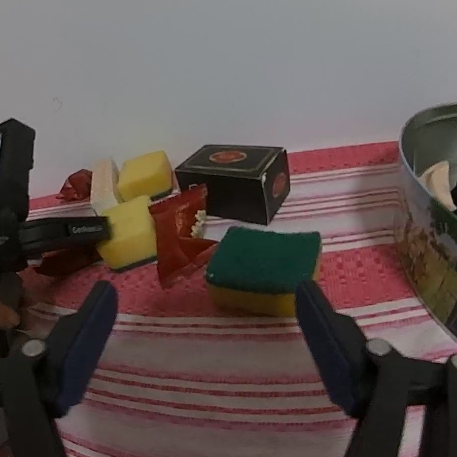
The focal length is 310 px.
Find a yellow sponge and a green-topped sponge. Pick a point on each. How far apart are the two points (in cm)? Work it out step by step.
Yellow sponge: at (132, 244), depth ≈ 24.4 cm
Green-topped sponge: at (256, 269), depth ≈ 18.4 cm
Offset across the image ≈ 9.0 cm
Depth offset = 24.4 - 18.4 = 6.0 cm
Distance = √(offset across the image² + depth offset²) = √(9.0² + 6.0²) = 10.8 cm
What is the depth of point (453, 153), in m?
0.220
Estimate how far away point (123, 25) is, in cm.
28.2
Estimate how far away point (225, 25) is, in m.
0.273
